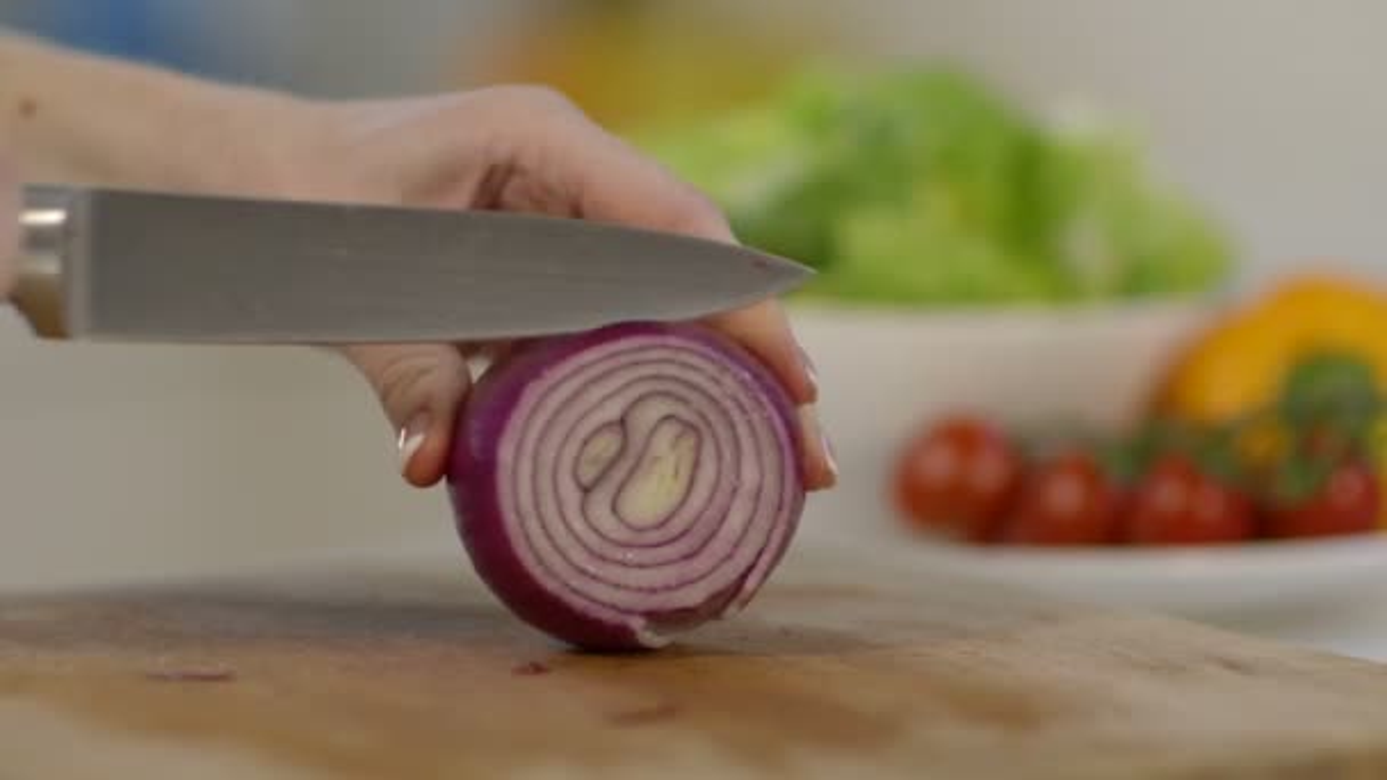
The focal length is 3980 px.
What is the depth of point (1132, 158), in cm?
141.3
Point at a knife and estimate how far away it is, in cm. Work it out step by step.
Location: (354, 267)
Edge pixels: (19, 261), (806, 274)
Apparent size = sqrt((806 - 19)^2 + (274 - 261)^2) = 787 px
Physical size ≈ 17.5 cm
Distance from the camera = focal length * physical size / apparent size = 3980 * 17.5 / 787 = 88.5 cm
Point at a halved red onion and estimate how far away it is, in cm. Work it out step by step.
Location: (626, 480)
Edge pixels: (457, 516), (795, 448)
Apparent size = sqrt((795 - 457)^2 + (516 - 448)^2) = 345 px
Physical size ≈ 7.7 cm
Distance from the camera = focal length * physical size / apparent size = 3980 * 7.7 / 345 = 88.8 cm
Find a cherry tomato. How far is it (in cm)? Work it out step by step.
Location: (959, 477)
Edge pixels: (899, 505), (1016, 448)
Apparent size = sqrt((1016 - 899)^2 + (505 - 448)^2) = 130 px
Physical size ≈ 4.0 cm
Distance from the camera = focal length * physical size / apparent size = 3980 * 4.0 / 130 = 122.5 cm
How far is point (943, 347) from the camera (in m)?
1.280
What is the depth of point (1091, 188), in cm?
139.2
